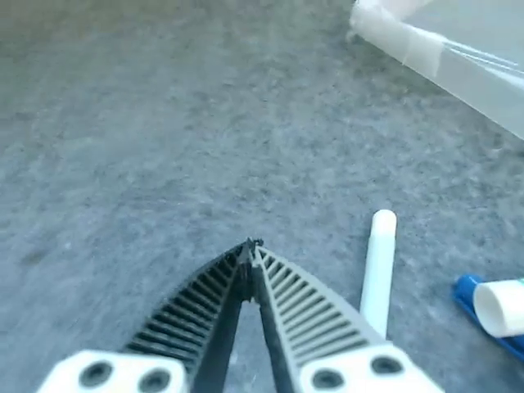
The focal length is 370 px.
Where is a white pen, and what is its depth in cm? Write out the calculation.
Pixel: (378, 262)
Endpoints: (365, 271), (391, 274)
Size in the image = √((391 - 365)² + (274 - 271)²) = 26 px
Physical size ≈ 1.2 cm
Distance = focal length · physical size / size in the image = 370 · 1.2 / 26 = 17.1 cm
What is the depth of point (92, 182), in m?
0.26
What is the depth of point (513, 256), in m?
0.17
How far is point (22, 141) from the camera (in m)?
0.30
